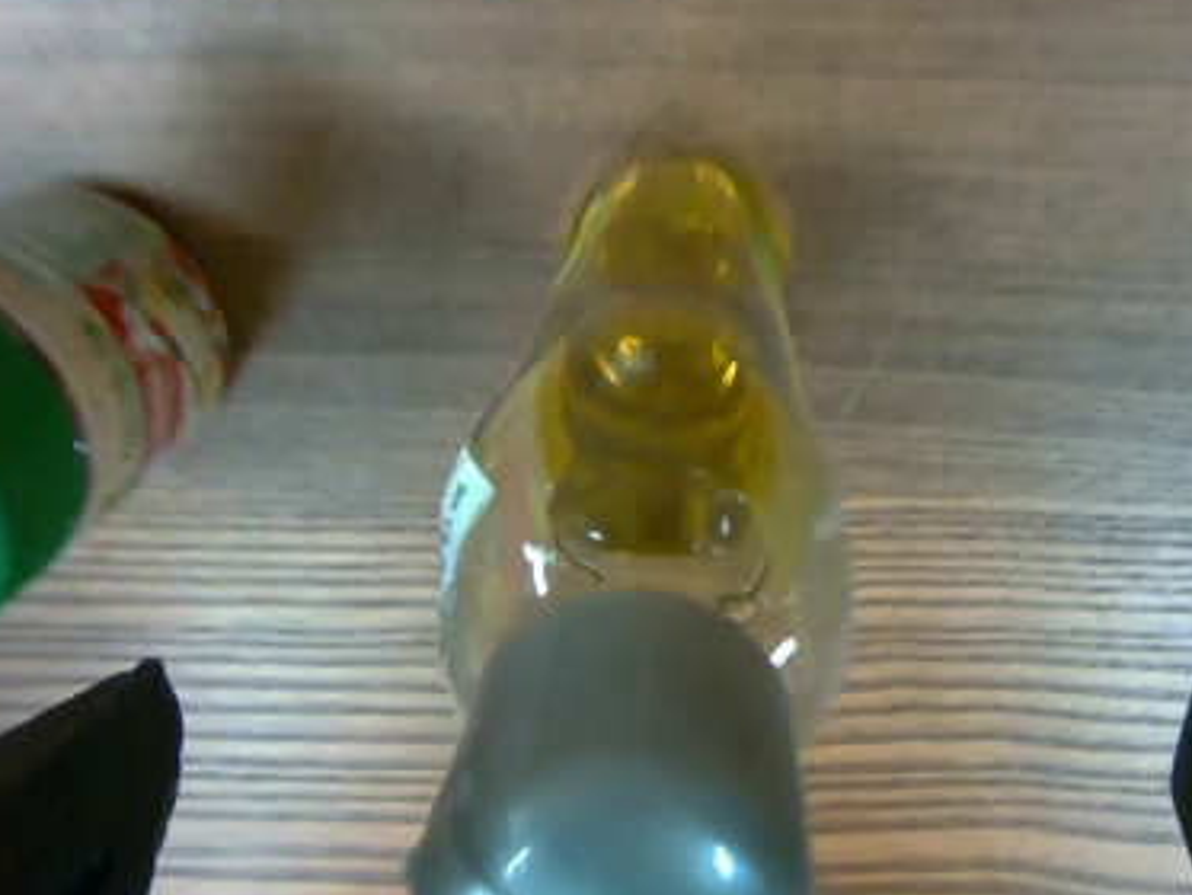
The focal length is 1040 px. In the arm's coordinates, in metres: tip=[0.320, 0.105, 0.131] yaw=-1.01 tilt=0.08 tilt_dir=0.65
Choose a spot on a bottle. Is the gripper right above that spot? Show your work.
Bottle: at (599, 752)
Going straight down, the gripper lands at: (685, 284)
Gap right in the picture ~ -0.005 m
Gap up in the picture ~ 0.013 m (measured parallel to the ground, though from here the point appears below the landing spot)
Picture right, in the arm's axes = (cos(yaw), sin(yaw)) = (cos(-1.01), sin(-1.01)) = (0.532, -0.847)
Picture up, in the arm's axes = (-sin(yaw), cos(yaw)) = (0.847, 0.532)
Move = gap right * picture right + gap up * picture up = -0.005 * (0.532, -0.847) + 0.013 * (0.847, 0.532) = (0.008, 0.011) m
Target = tip + move = (0.320, 0.105) + (0.008, 0.011) = (0.328, 0.116) m
Length of the move = sqrt(0.008**2 + 0.011**2) = 0.014 m
Lined up (within 0.02 m)? 0.014 < 0.02, so yes
